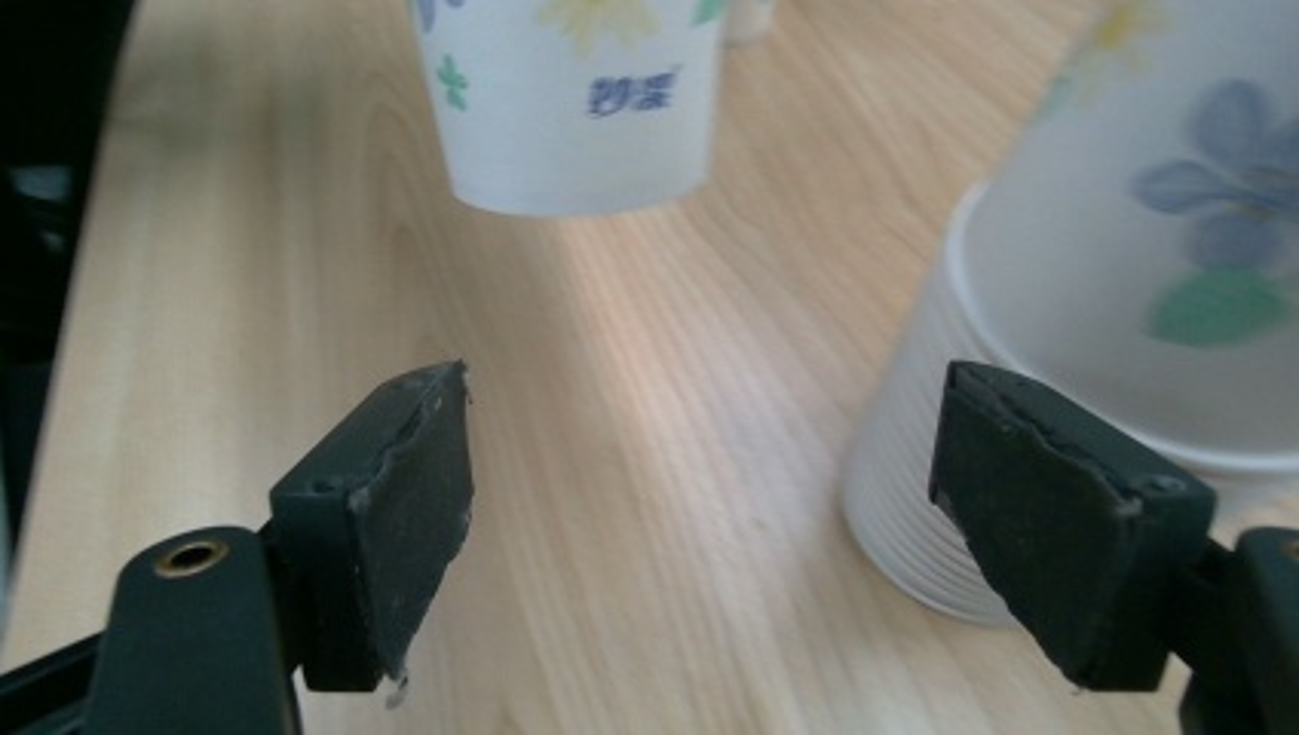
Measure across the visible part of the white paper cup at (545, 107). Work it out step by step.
True size ~ 5.1 cm
Opposite edges: (433, 107), (712, 107)
Apparent size = 712 - 433 = 279 px
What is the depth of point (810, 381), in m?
0.218
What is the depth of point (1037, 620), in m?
0.077
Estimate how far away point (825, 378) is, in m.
0.219
